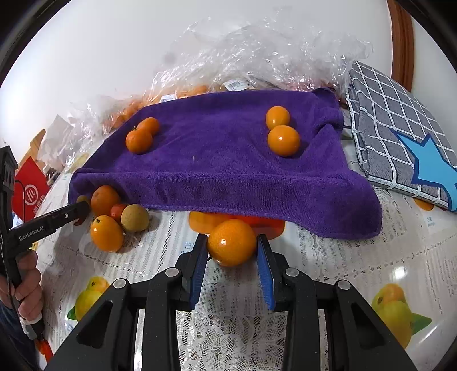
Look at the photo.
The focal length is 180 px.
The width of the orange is 3.2 centimeters.
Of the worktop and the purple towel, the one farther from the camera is the purple towel.
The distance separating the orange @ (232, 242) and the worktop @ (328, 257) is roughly 7.3 centimeters.
